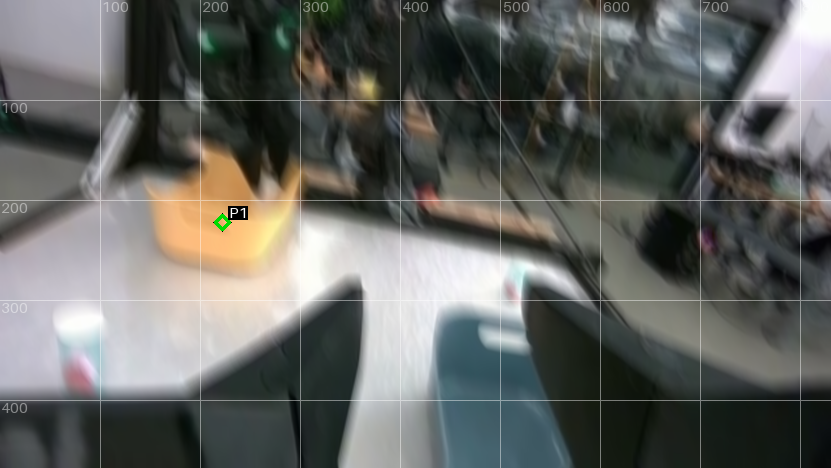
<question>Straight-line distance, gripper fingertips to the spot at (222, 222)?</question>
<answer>392 mm.</answer>
